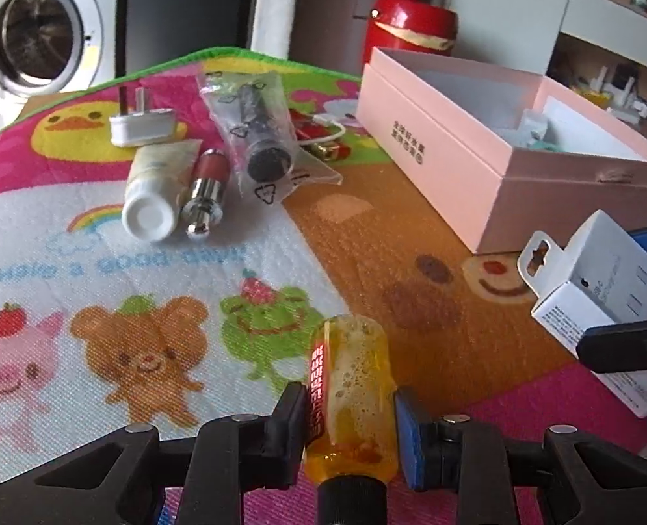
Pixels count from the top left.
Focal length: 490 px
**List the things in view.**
Bottle, plug adapter, white tube, red and silver cylinder, plastic bag, pink box, white carton, cartoon mat, washing machine, red container

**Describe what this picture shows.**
A robot gripper works over a colorful cartoon mat scattered with small household items, with a pink box to one side and a front-loading washing machine in the background.

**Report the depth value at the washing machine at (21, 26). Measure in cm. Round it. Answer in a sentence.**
The picture puts the washing machine at (21, 26) at a depth of 119 cm.

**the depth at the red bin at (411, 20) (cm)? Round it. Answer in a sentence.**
The scene depth at the red bin at (411, 20) is 117 cm.

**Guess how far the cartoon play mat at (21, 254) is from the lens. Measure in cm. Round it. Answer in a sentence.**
The camera is separated from the cartoon play mat at (21, 254) by 21 cm.

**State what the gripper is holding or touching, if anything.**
It is holding a small bottle of yellow liquid with a black cap.

